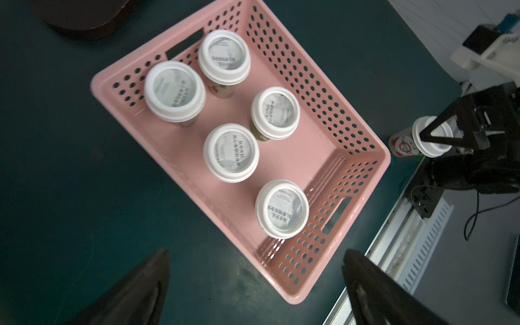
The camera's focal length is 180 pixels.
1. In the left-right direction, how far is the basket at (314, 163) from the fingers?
right 107 mm
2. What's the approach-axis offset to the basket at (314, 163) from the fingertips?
235 mm
